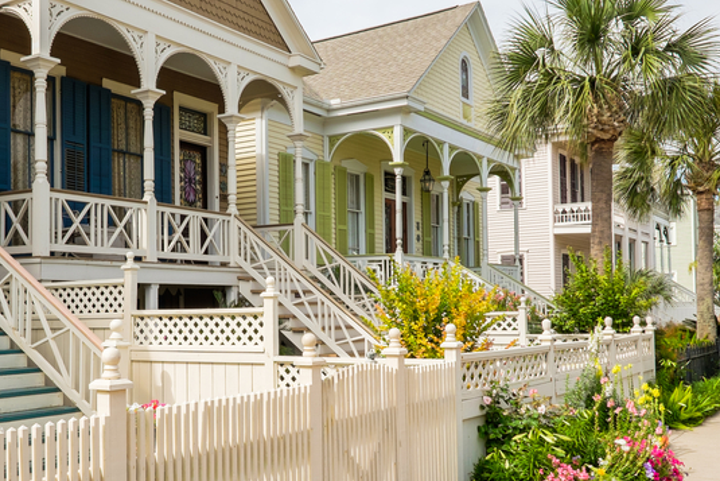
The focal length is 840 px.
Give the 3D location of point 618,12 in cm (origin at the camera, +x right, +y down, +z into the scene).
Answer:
(480, -427, 1678)

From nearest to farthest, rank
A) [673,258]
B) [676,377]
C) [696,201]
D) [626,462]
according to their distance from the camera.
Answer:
[626,462]
[676,377]
[696,201]
[673,258]

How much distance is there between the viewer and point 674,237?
57.5m

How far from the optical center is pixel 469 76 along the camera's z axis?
2456cm

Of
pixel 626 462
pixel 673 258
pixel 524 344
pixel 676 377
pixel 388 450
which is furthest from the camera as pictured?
pixel 673 258

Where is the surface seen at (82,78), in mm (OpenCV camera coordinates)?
(-4566, -2665, 13461)

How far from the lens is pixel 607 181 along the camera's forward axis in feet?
58.4

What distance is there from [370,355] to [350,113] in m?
9.26

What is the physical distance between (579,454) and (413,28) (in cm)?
1762

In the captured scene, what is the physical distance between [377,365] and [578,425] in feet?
9.69

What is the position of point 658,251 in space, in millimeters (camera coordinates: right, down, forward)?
(16788, 694, 50159)

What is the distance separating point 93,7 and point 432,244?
576 inches

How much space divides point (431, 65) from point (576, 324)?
26.3 feet

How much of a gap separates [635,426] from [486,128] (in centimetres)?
1684

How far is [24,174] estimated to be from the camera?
12.4 metres

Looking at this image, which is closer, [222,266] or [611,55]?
[222,266]

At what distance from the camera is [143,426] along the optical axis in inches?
168

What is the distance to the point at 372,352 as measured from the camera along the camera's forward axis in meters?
11.7

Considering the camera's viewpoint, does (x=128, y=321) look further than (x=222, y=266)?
No

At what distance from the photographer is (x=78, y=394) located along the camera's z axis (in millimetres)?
8189

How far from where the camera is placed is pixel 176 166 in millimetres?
15257

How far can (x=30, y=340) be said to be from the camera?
8.71m

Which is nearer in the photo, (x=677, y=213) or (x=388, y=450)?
(x=388, y=450)
